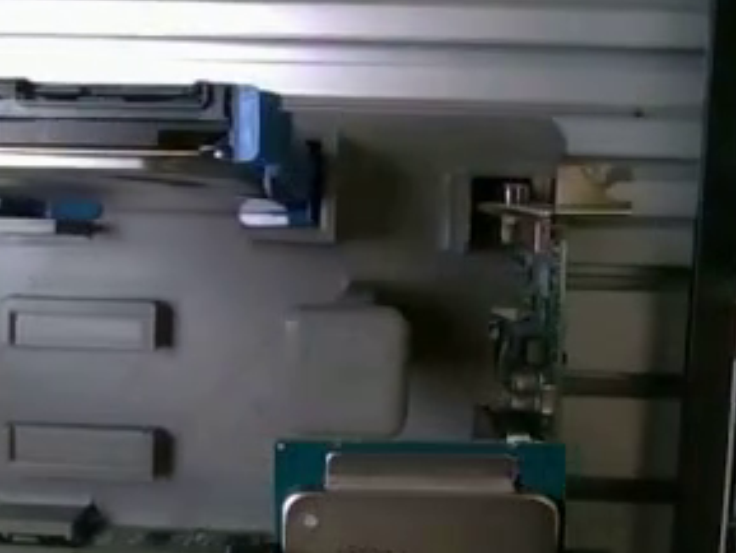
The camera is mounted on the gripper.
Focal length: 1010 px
Now find how far the grey holder plate at pixel (194, 396) is from point (714, 95).
[a] 32.2 centimeters
[b] 78.0 centimeters
[c] 20.7 centimeters
[d] 50.2 centimeters
-> [c] 20.7 centimeters
distance camera the grey holder plate at pixel (194, 396)
[a] 164.8 centimeters
[b] 36.0 centimeters
[c] 77.0 centimeters
-> [b] 36.0 centimeters
Roughly how far is point (281, 225) from point (403, 470) in the actual scene?
[a] 21.0 centimeters
[b] 34.3 centimeters
-> [a] 21.0 centimeters
What depth does the camera see point (497, 345) at?
[a] 13.9 centimeters
[b] 48.3 centimeters
[c] 31.9 centimeters
[d] 21.1 centimeters
-> [c] 31.9 centimeters
Need to know the nearer one: point (403, 470) or point (714, 95).
[a] point (714, 95)
[b] point (403, 470)
-> [b] point (403, 470)
What's the depth of point (29, 54) in this frame?
[a] 94.8 centimeters
[b] 22.6 centimeters
[c] 58.7 centimeters
[d] 36.4 centimeters
-> [d] 36.4 centimeters
